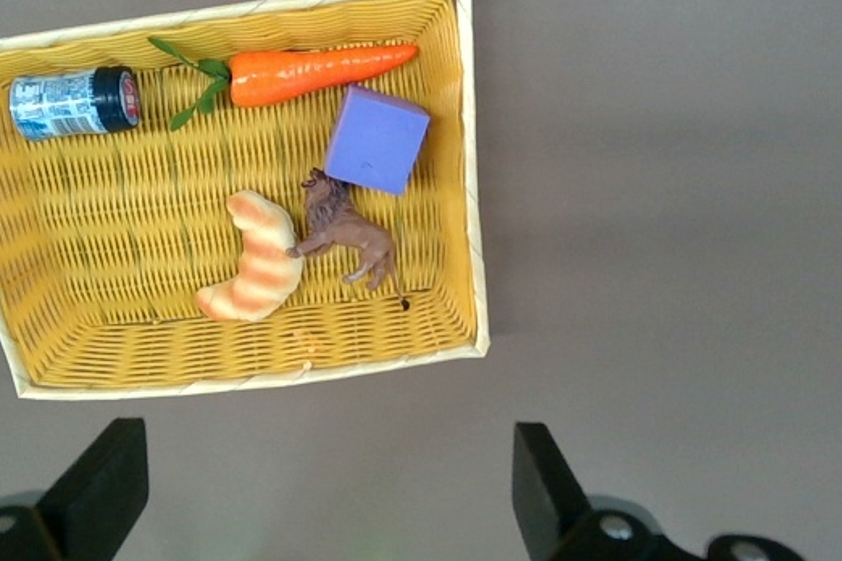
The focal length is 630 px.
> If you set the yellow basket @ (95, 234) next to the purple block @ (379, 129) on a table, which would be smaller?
The purple block
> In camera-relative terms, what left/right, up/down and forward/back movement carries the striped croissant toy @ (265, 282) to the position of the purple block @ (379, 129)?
9.3 cm right / 11.6 cm up / 6.2 cm back
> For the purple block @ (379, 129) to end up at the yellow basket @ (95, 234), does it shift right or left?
Left
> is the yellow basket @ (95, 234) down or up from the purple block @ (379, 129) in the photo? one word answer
Down
